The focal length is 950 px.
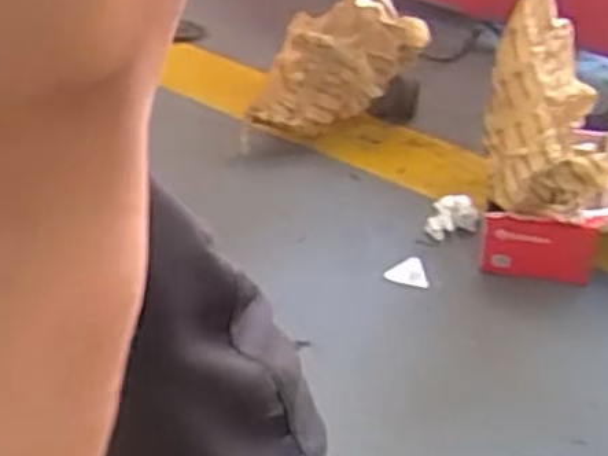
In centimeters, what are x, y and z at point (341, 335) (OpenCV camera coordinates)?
(4.1, 12.0, 106.2)

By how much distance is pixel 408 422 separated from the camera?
3.278 ft

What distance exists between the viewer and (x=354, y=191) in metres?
1.19

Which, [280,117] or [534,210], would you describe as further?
[280,117]

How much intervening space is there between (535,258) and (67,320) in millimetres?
782

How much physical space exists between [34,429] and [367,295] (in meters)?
0.79

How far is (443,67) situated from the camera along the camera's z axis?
141.5cm

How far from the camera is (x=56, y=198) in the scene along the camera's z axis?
300 mm

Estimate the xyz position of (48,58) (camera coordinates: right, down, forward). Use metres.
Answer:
(-0.070, -0.047, 0.262)

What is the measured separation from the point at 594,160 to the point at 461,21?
1.700ft

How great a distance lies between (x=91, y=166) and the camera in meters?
0.30

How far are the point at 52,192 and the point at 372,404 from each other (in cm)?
75.5

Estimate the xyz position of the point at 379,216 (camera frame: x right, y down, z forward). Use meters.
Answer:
(0.091, -0.014, 1.154)

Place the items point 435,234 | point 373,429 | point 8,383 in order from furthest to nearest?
point 435,234, point 373,429, point 8,383

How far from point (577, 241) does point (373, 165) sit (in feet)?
1.12

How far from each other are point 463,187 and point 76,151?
92.2 cm

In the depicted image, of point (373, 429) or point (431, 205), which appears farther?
point (431, 205)

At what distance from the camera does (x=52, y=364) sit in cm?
30.9

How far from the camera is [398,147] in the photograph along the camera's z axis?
1.22m

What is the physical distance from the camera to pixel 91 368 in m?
0.32

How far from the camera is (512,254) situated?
1.04 m

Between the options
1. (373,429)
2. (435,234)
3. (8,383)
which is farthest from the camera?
(435,234)

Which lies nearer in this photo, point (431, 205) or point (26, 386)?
point (26, 386)
